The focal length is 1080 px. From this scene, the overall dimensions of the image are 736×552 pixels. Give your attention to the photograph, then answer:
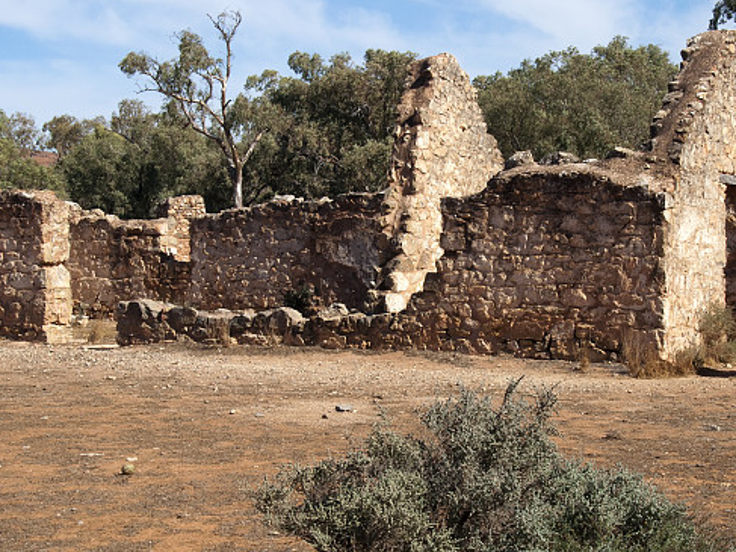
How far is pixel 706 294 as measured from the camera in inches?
510

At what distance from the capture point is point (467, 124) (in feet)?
57.6

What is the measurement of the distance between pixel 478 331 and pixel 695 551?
9.46m

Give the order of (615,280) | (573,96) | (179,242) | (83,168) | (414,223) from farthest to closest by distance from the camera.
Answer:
(83,168), (573,96), (179,242), (414,223), (615,280)

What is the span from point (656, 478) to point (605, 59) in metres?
31.6

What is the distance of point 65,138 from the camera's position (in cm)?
6585

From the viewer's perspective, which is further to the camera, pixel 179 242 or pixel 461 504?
pixel 179 242

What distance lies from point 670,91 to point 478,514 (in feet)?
33.7

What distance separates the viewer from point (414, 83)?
16.9m

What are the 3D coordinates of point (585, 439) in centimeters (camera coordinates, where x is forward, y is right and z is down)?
(768, 157, 117)

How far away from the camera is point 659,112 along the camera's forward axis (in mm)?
13003

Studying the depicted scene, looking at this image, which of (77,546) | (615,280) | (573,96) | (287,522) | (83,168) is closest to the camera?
(287,522)

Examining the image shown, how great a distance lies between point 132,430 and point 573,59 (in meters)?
26.5

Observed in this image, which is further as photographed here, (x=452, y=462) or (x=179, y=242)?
(x=179, y=242)

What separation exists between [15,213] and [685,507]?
1476 centimetres

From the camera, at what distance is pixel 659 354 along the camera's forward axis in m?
11.7

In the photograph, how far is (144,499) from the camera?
6.19 meters

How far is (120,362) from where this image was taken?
43.6 ft

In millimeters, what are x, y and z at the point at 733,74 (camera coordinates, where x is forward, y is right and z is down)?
(13708, 4702, -2590)

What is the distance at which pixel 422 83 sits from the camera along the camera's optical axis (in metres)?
16.8

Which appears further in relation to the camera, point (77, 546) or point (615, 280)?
point (615, 280)

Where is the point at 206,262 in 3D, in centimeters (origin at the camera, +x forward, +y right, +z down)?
(1946, -286, -24)

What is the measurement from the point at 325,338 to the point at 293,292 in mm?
3984
